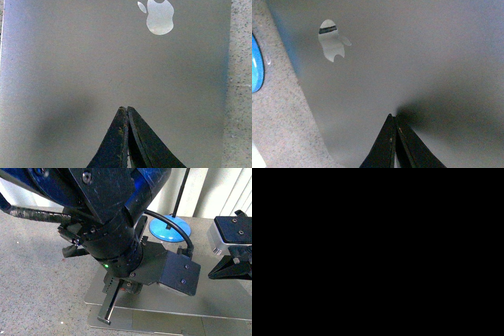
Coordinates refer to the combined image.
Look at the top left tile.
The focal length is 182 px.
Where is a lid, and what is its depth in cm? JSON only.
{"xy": [98, 51], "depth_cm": 15.7}
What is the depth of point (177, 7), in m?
0.187
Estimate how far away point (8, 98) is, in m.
0.150
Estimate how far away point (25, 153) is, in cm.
14.8
